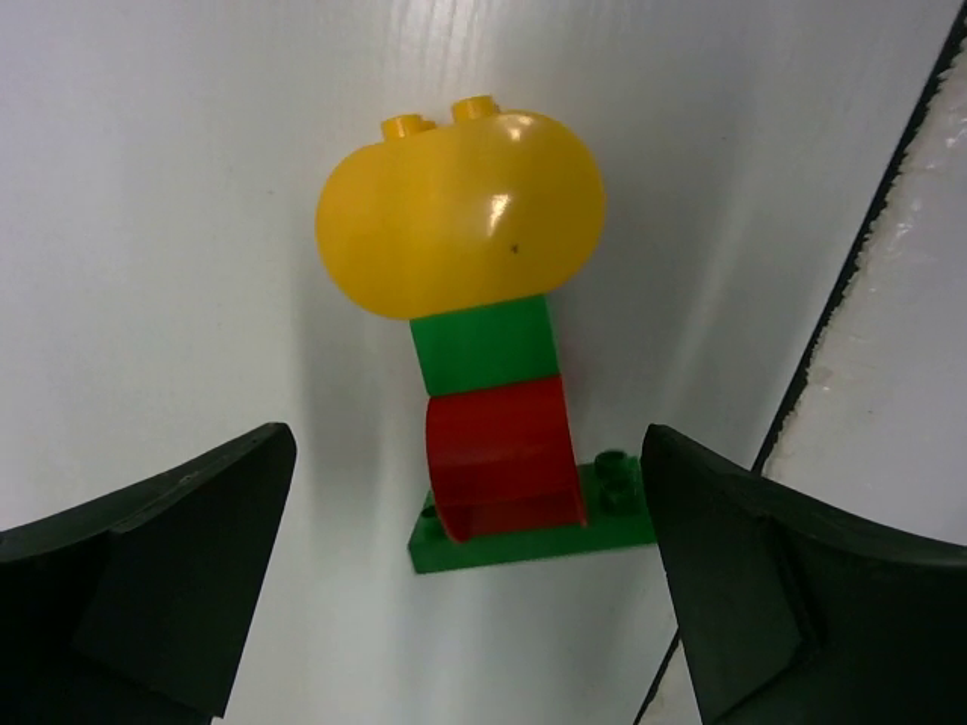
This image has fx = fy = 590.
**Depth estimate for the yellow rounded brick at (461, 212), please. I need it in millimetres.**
124 mm

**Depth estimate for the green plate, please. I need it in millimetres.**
145 mm

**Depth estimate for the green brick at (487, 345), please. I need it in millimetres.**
135 mm

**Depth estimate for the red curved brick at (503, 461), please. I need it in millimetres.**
129 mm

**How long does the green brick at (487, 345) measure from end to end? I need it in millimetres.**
31 mm

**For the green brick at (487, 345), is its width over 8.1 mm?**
yes

